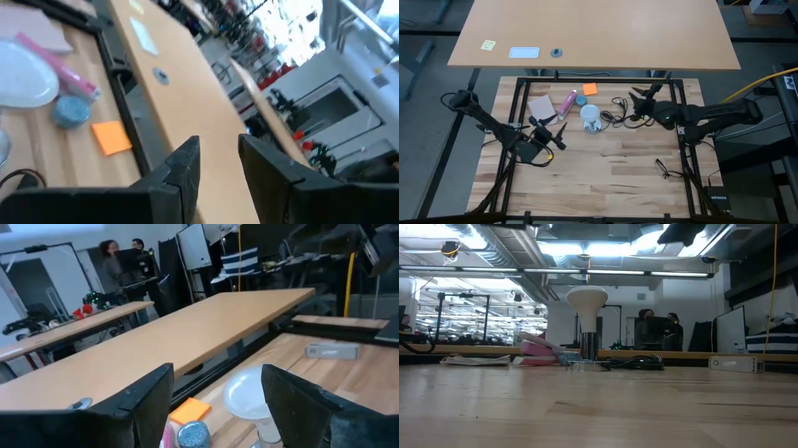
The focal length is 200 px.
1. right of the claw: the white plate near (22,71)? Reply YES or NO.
NO
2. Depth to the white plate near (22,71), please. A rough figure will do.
32 centimeters
